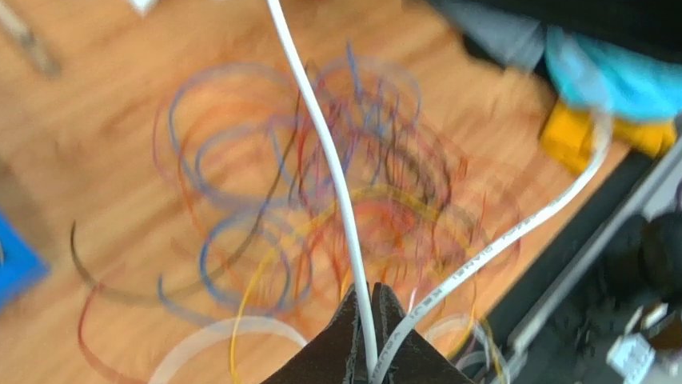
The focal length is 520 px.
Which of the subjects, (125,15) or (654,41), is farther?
(125,15)

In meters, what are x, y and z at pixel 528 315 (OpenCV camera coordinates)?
(0.192, 0.126, 0.512)

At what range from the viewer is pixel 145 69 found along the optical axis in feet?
1.688

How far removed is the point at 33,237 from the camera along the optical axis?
1.416 ft

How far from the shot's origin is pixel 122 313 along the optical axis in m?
0.424

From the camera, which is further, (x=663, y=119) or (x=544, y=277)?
(x=663, y=119)

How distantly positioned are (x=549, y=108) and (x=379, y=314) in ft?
1.933

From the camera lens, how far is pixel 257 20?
56.9cm

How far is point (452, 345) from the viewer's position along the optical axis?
1.578 feet

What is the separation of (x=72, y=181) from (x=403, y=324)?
1.402 ft

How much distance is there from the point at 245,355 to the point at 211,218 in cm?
12.5

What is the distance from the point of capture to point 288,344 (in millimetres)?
446

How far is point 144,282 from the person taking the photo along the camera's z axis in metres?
0.438

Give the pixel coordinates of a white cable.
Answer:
[328, 142]

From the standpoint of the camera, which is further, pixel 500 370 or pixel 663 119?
pixel 663 119

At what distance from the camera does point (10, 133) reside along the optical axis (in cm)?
46.0

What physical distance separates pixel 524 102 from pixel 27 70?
0.518 m

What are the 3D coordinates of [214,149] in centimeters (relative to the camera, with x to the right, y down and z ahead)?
(-11.8, -3.9, 50.0)
